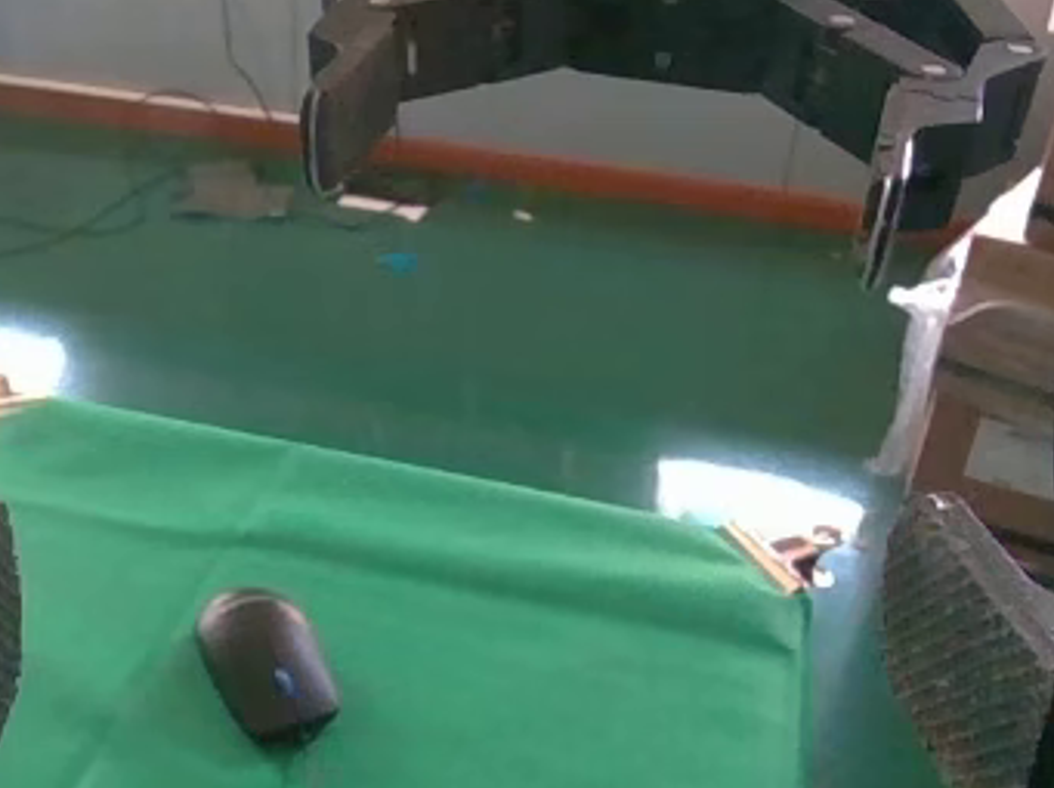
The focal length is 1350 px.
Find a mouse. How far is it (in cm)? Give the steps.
Pixel: (261, 659)
Opposite edges: (216, 691), (319, 640)
Size in pixels = sqrt((319 - 216)**2 + (691 - 640)**2) = 115 px
Physical size ~ 5.8 cm
Depth = focal length * physical size / size in pixels = 1350 * 5.8 / 115 = 68.1 cm
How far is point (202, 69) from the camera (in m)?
2.378
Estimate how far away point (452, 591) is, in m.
0.778
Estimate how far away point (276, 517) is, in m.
0.836
